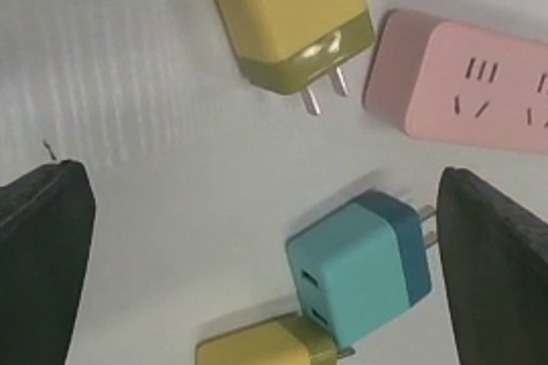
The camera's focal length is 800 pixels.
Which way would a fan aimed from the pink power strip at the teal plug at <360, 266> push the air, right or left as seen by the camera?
Left
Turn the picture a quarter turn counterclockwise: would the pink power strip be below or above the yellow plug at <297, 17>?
Above
